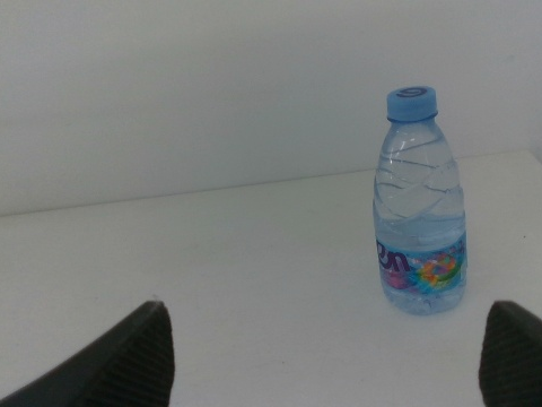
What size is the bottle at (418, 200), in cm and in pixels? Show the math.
True size ≈ 16.1 cm
Opposite edges: (410, 87), (426, 313)
Apparent size = √((426 - 410)² + (313 - 87)²) = 227 px
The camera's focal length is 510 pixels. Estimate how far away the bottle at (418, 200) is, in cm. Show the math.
Depth = focal length × true size / apparent size = 510 × 16.1 / 227 = 36.2 cm
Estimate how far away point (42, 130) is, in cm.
63.3
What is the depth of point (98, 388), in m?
0.082
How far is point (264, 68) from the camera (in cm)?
57.6
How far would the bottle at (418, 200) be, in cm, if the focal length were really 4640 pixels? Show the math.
Depth = focal length × true size / apparent size = 4640 × 16.1 / 227 = 329.1 cm
